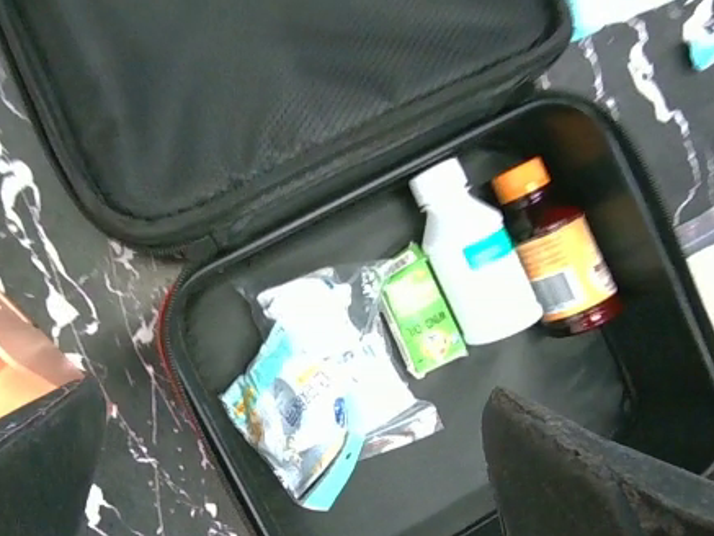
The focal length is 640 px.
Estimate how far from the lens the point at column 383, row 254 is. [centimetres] 38.2 cm
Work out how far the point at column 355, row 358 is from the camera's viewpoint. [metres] 0.358 m
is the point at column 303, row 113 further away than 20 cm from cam Yes
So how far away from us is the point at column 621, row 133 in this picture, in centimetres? 33.1 cm
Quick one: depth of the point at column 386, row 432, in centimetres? 36.5 cm
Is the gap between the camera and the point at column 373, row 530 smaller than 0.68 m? Yes
